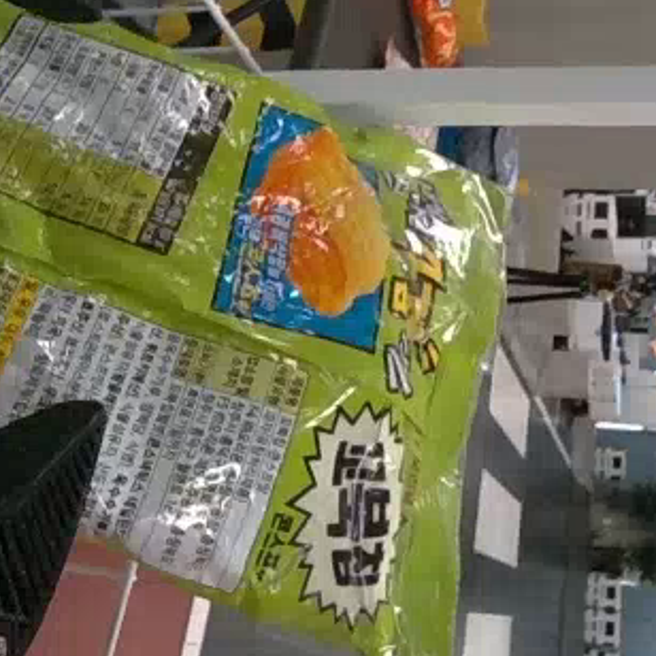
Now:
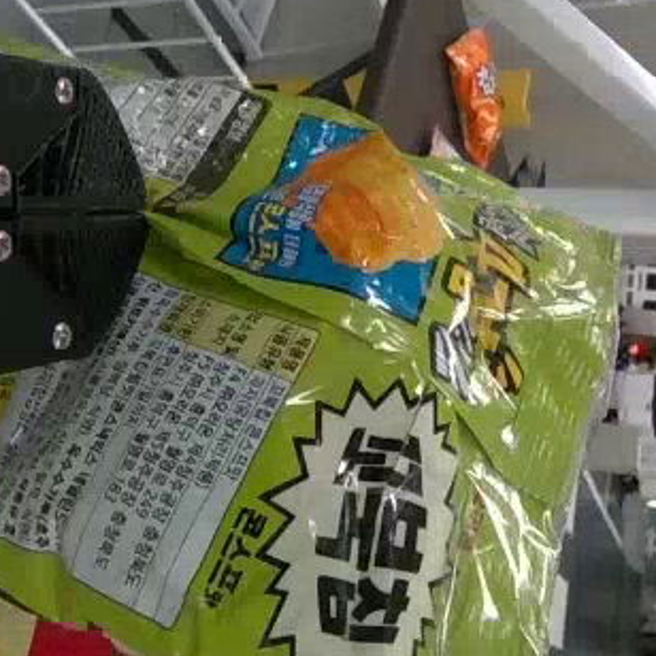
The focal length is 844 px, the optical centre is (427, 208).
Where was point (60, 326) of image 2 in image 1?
moved
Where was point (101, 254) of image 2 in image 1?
moved
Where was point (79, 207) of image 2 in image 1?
moved
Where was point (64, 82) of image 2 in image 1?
moved
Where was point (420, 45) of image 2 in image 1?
out of view
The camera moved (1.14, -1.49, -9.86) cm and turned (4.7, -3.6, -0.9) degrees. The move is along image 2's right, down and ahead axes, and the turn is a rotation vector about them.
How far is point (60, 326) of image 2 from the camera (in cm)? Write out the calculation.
Same point in image 1: it moved, so can't triangulate
Estimated depth: about 14.5 cm
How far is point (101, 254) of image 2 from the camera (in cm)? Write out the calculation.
Same point in image 1: it moved, so can't triangulate
Estimated depth: about 15.4 cm
